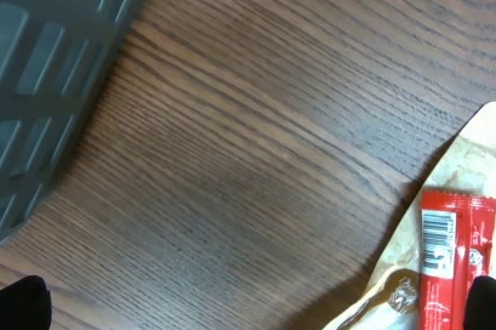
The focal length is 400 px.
* **the red stick pack L/R:** right
* **end effector to the red stick pack axial:** 9.1 cm
